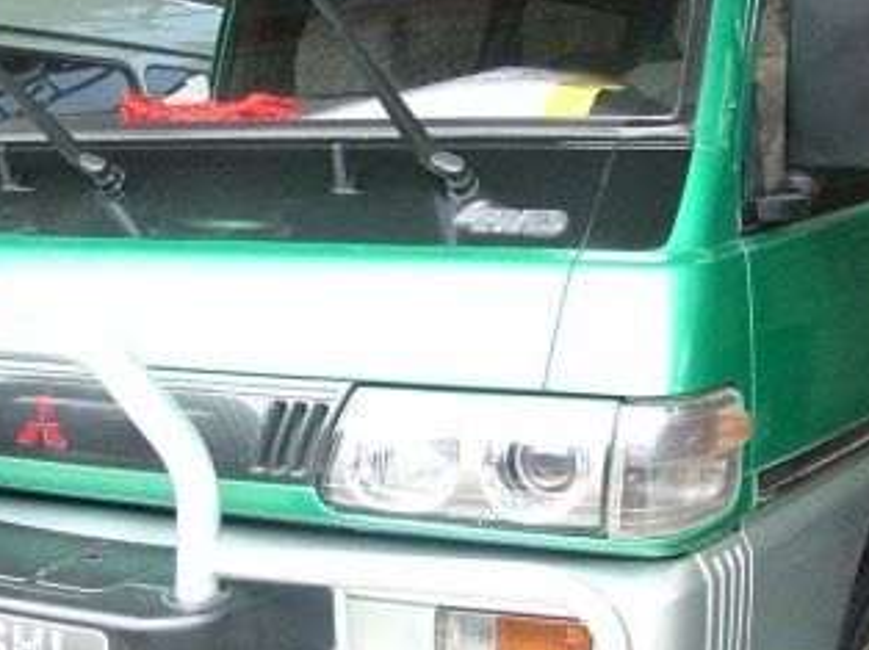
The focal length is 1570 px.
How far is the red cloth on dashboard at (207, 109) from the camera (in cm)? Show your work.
Edges: (117, 108), (298, 108)
Actual size: about 33.6 cm
Size in the image = 298 - 117 = 181 px
Depth = focal length * actual size / size in the image = 1570 * 33.6 / 181 = 291.4 cm
